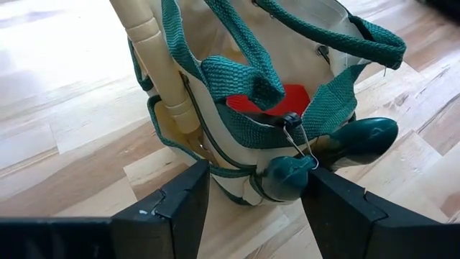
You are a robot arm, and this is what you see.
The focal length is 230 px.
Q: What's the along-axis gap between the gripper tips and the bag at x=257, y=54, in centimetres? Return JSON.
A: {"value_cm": 1.8}
